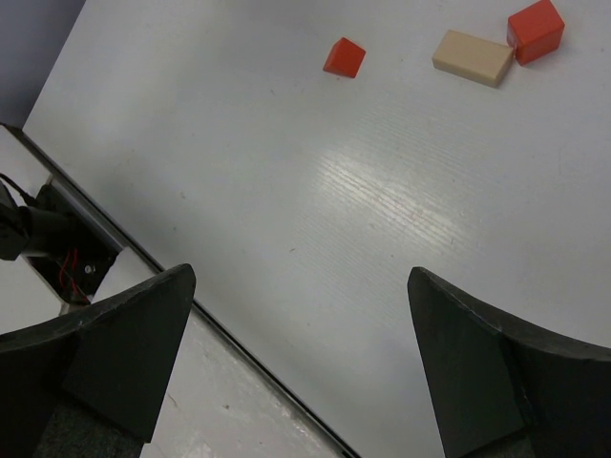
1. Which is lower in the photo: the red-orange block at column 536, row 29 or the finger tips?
The finger tips.
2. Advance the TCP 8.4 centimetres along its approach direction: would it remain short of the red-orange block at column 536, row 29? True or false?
True.
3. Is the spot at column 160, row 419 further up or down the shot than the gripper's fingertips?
Down.
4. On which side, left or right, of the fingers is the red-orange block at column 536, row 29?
Right.
